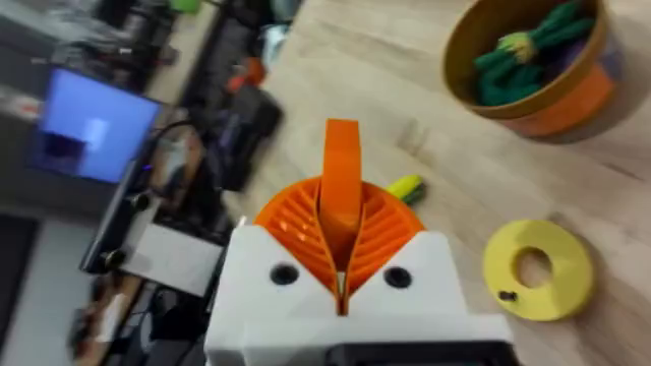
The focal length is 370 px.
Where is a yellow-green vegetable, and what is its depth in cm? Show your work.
Location: (404, 188)
Edge pixels: (401, 177), (415, 203)
Apparent size = sqrt((415 - 401)^2 + (203 - 177)^2) = 30 px
True size ≈ 4.0 cm
Depth = focal length * true size / apparent size = 370 * 4.0 / 30 = 49.3 cm
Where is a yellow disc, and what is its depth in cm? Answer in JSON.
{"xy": [537, 266], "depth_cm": 34.0}
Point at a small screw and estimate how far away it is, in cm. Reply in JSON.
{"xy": [506, 296], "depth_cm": 33.7}
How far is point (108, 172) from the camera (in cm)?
180.4
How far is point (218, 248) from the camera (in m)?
0.42
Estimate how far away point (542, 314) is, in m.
0.31
